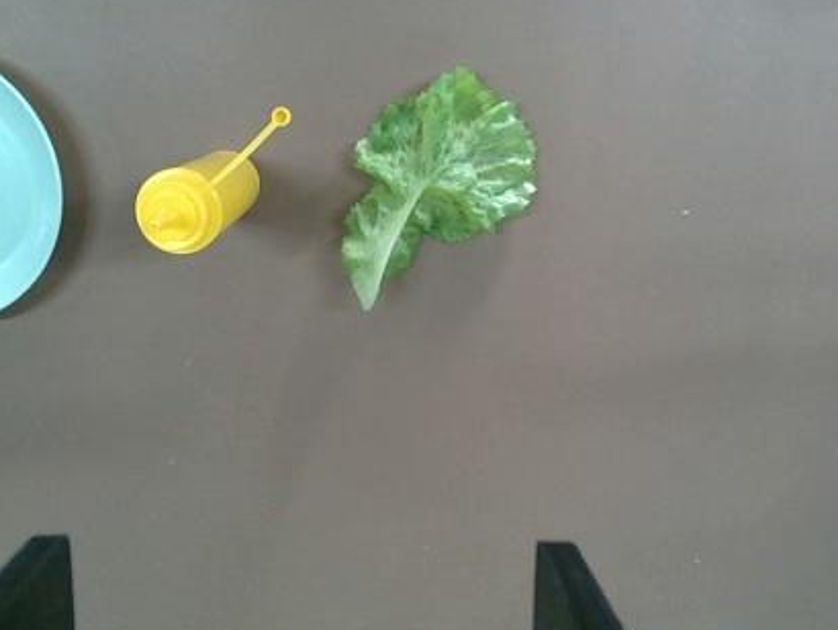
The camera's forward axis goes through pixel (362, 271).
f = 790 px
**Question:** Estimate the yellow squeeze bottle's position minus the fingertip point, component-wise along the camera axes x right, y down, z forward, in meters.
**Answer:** (-0.077, -0.096, 0.256)

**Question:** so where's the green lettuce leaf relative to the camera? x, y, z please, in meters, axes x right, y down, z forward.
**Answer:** (0.050, -0.068, 0.545)

